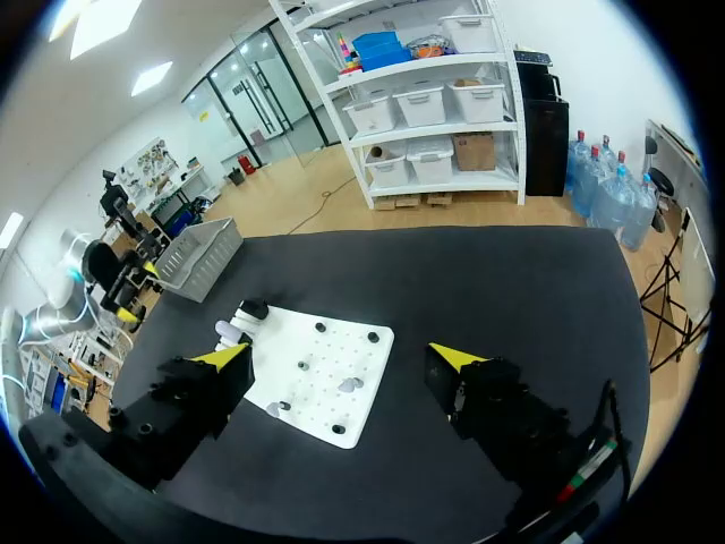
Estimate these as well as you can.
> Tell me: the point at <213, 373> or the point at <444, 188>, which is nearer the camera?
point at <213, 373>
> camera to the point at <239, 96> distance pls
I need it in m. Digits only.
3.09
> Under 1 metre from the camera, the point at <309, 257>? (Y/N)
Y
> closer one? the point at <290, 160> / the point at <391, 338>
point at <391, 338>
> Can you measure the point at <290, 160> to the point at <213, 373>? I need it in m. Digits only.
4.15
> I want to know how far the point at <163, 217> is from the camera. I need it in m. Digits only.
3.04
